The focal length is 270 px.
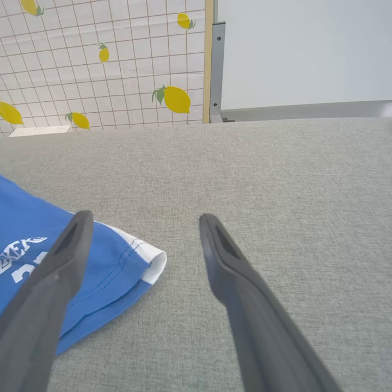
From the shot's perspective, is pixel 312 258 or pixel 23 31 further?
pixel 23 31

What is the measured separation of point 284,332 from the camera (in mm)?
67

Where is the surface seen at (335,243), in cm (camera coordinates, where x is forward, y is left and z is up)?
(21.9, -9.8, -3.4)

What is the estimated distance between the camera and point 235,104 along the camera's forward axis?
1.04 metres

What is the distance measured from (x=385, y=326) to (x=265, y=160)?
173mm

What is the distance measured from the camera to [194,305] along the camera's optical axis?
0.579ft

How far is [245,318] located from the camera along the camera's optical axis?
73mm

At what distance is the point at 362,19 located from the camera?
89.0 cm

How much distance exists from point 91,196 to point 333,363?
0.715ft

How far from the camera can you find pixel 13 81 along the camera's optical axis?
759 millimetres

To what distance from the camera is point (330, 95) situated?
1.04 meters

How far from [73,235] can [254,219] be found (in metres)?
0.17

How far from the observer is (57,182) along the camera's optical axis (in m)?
0.27

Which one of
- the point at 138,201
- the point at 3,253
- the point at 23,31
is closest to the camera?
the point at 3,253

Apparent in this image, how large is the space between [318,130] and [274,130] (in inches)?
2.01

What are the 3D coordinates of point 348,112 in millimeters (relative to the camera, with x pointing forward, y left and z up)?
(1091, -537, 302)

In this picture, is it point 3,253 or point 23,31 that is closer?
point 3,253

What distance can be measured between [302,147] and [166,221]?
0.19 metres

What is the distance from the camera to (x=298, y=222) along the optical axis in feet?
0.77

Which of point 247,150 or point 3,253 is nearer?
point 3,253

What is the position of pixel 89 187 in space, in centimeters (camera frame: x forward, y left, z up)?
(26.6, 10.9, 0.9)

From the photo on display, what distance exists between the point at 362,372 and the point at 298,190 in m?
0.14

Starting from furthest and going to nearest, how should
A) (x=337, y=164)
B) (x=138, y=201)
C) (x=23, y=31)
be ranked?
1. (x=23, y=31)
2. (x=337, y=164)
3. (x=138, y=201)
